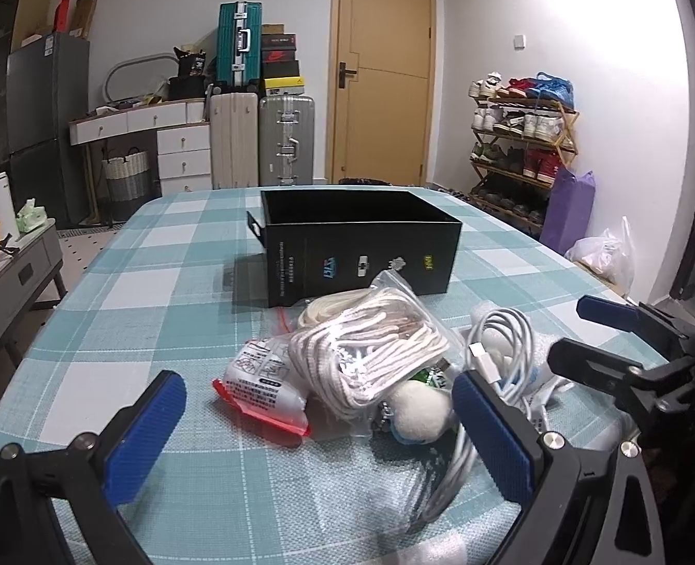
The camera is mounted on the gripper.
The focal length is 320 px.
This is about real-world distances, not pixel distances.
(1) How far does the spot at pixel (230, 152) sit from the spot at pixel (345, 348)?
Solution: 1915 millimetres
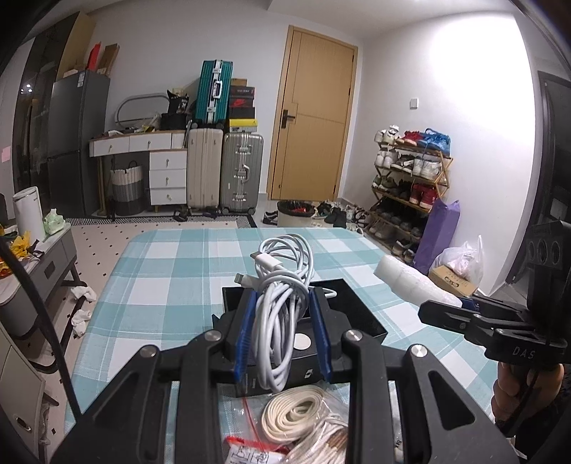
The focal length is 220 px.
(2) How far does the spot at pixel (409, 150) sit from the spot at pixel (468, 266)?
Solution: 972 millimetres
